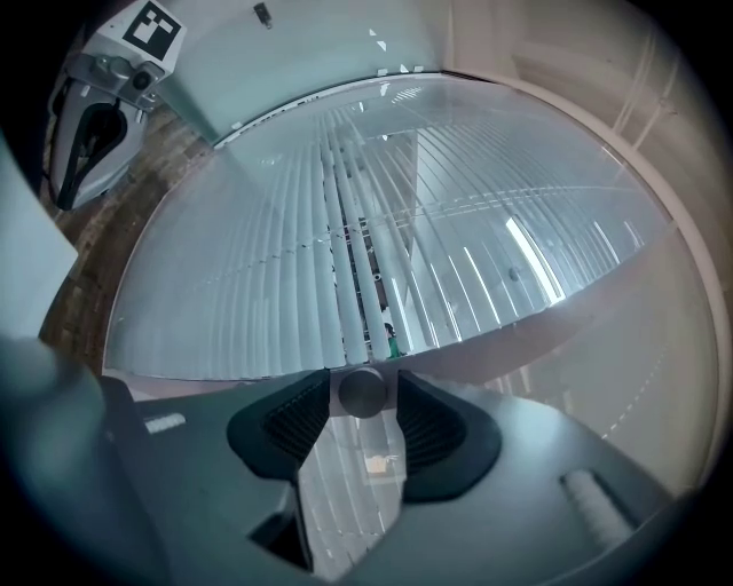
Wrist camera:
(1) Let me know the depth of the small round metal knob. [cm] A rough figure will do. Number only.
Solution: 10
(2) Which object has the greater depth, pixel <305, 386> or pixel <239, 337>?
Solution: pixel <239, 337>
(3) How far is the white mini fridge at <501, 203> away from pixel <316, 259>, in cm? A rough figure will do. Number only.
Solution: no white mini fridge in view
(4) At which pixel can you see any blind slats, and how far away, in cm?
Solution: <378, 264>, 17 cm
